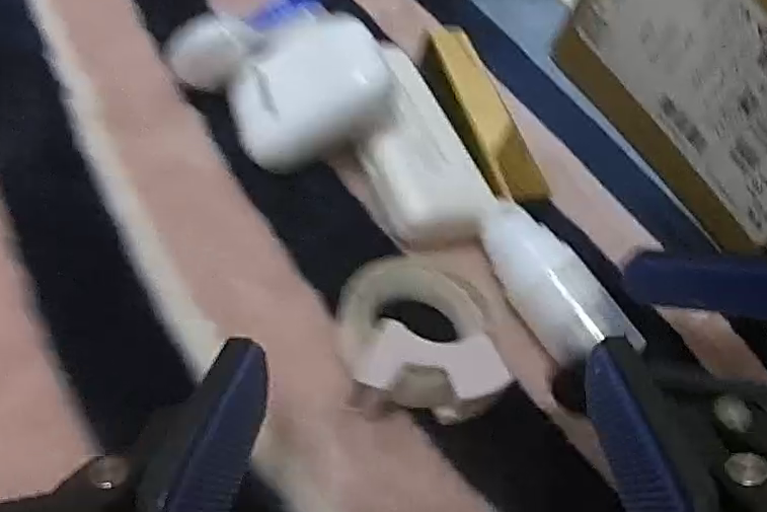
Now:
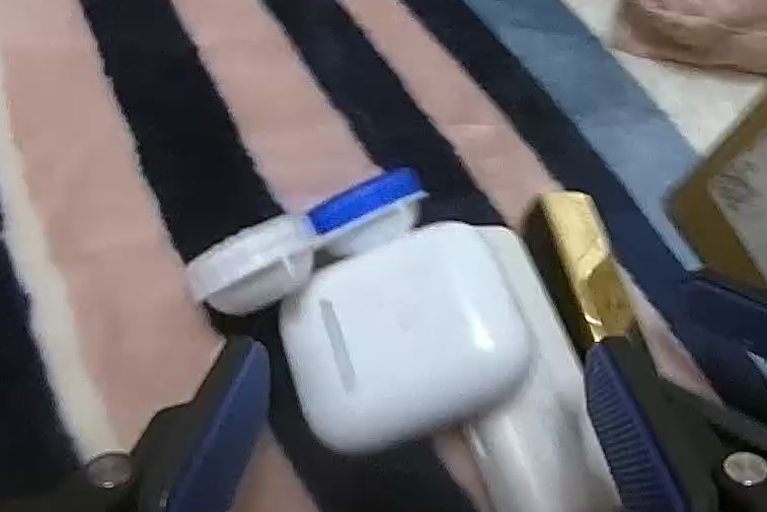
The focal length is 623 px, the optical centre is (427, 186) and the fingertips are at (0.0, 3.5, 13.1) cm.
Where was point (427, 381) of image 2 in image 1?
[323, 106]
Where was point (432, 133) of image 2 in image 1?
[351, 4]
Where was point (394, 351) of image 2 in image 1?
[302, 91]
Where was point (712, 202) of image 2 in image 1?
[582, 41]
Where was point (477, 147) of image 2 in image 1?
[387, 13]
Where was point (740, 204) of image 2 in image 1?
[598, 35]
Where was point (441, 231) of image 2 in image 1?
[337, 24]
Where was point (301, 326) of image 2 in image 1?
[242, 86]
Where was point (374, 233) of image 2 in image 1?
[290, 32]
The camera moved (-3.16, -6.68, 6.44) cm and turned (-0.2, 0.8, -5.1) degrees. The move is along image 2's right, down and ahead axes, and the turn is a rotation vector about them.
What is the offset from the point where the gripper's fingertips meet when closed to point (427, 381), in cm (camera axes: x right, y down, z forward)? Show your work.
Match in image 1: (323, 106)
Lens distortion: small
With the camera's turn undone = (323, 106) rotated by (0.2, -0.8, 5.1) degrees = (322, 94)
Shift in y = 94 - 381 = -287 px
Pixels from centre = 94 - 186 = -92 px
Depth = (focal length * move down - pixels from centre * move ahead) / shift = (623 * (-6.68) - (-92) * 6.44) / (-287) = (-4161.64 - (-592.48)) / (-287) = -3569.16 / (-287) = 12.4 cm
Right of the camera = (x - centre x) * depth / focal length = (427 - 427) * 12.4 / 623 = 0.0 cm
Down from the camera = (y - centre y) * depth / focal length = (381 - 186) * 12.4 / 623 = 3.9 cm
From the fingertips = (right, down, depth) - fingertips = (0.0, 3.9, 12.4) - (0.0, 3.5, 13.1) = (0.0, 0.4, -0.7) cm
Between the fingers? yes
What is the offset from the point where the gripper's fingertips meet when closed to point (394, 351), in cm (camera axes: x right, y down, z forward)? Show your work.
Match in image 1: (302, 91)
Lens distortion: small
With the camera's turn undone = (302, 91) rotated by (0.2, -0.8, 5.1) degrees = (302, 77)
Shift in y = 77 - 351 = -274 px
Pixels from centre = 77 - 186 = -109 px
Depth = (focal length * move down - pixels from centre * move ahead) / shift = (623 * (-6.68) - (-109) * 6.44) / (-274) = (-4161.64 - (-701.96)) / (-274) = -3459.68 / (-274) = 12.6 cm
Right of the camera = (x - centre x) * depth / focal length = (394 - 427) * 12.6 / 623 = -0.7 cm
Down from the camera = (y - centre y) * depth / focal length = (351 - 186) * 12.6 / 623 = 3.3 cm
From the fingertips = (right, down, depth) - fingertips = (-0.7, 3.3, 12.6) - (0.0, 3.5, 13.1) = (-0.7, -0.2, -0.5) cm
Between the fingers? yes
